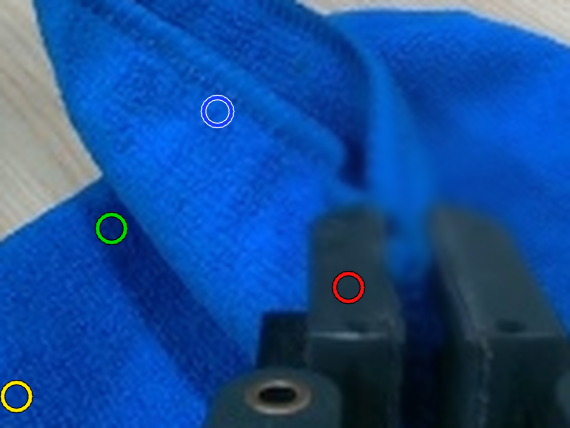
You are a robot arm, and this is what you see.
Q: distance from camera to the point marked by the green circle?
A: approximately 18.2 centimeters
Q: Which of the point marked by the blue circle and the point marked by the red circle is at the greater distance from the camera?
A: the point marked by the blue circle
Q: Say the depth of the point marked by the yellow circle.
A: approximately 15.3 centimeters
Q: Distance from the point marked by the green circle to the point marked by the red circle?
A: approximately 11.1 centimeters
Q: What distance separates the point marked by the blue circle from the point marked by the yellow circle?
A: approximately 7.3 centimeters
